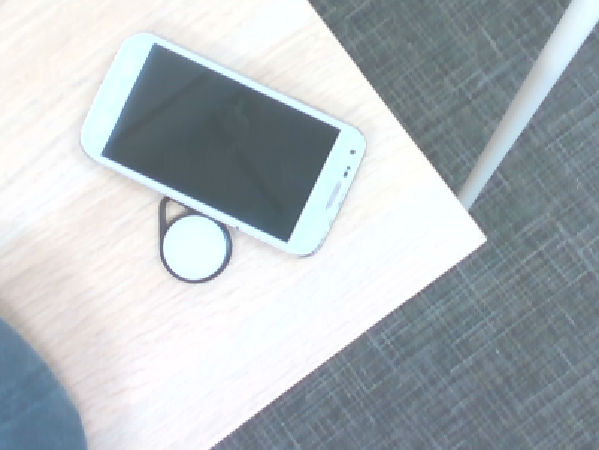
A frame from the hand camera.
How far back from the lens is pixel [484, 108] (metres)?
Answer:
Approximately 1.28 meters.
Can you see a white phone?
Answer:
yes
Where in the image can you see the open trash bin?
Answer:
I'd need a view that shows the open trash bin, and this one doesn't.
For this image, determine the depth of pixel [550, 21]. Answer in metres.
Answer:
I'd estimate 1.27 meters.
